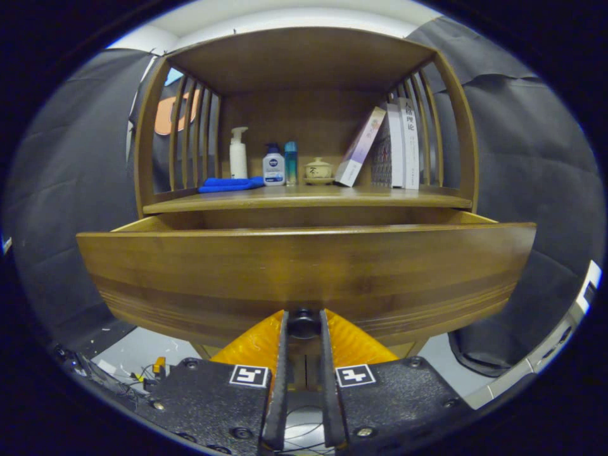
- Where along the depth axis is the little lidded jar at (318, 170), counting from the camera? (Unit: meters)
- The little lidded jar at (318, 170) sits about 0.508 m away.
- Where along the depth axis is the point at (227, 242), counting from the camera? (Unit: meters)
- The point at (227, 242) sits about 0.130 m away.
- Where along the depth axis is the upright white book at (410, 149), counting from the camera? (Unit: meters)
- The upright white book at (410, 149) sits about 0.389 m away.
